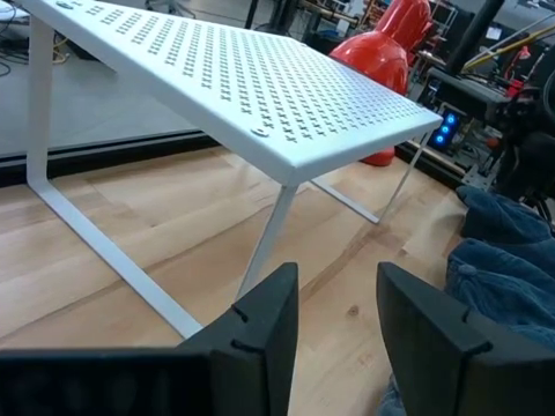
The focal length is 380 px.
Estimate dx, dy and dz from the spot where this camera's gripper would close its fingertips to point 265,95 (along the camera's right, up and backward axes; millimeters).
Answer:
(-25, 90, -126)

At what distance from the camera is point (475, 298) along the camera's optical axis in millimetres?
335

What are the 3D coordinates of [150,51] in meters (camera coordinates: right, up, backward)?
(-0.075, 0.094, -0.229)

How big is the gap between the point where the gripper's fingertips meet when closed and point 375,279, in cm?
28.1

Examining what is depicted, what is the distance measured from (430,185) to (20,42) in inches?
113.63

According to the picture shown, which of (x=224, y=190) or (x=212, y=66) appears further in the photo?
(x=224, y=190)

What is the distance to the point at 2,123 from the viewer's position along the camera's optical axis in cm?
177.8

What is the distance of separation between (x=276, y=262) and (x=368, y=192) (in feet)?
0.82

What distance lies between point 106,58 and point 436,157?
667mm

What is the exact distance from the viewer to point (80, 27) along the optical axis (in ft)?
0.74

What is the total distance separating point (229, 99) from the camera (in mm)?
206

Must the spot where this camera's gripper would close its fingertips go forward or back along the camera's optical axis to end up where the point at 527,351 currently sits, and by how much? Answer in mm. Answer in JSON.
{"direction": "back", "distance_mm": 53}

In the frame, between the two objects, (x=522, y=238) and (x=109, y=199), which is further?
(x=522, y=238)

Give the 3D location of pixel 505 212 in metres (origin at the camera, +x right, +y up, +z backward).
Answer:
(0.294, -0.005, -0.458)

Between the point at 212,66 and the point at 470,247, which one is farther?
the point at 470,247

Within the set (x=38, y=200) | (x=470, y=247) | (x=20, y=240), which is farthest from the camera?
(x=470, y=247)

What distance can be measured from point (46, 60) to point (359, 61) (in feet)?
1.18

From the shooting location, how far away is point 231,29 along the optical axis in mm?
376

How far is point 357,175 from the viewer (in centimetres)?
59.0

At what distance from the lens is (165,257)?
31.2 cm

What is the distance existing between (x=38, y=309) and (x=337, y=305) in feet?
0.72

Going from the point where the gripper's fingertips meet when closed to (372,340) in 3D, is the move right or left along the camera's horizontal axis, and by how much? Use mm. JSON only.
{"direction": "right", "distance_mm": 61}

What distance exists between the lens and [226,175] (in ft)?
1.50

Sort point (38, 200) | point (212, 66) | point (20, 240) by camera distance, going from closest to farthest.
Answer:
point (212, 66) → point (20, 240) → point (38, 200)

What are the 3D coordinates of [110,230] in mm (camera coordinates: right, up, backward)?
(-136, -19, -317)

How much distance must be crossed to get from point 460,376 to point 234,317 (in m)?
0.04

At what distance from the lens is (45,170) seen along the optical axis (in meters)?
0.33
